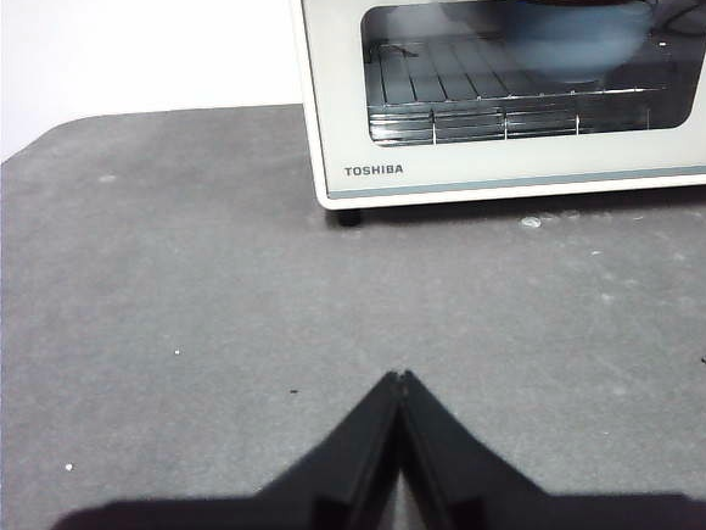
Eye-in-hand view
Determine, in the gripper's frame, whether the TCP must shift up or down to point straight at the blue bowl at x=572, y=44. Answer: up
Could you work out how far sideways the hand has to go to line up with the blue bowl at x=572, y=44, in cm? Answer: right by 11.0 centimeters
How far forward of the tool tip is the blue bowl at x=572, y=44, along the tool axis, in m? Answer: approx. 0.278 meters
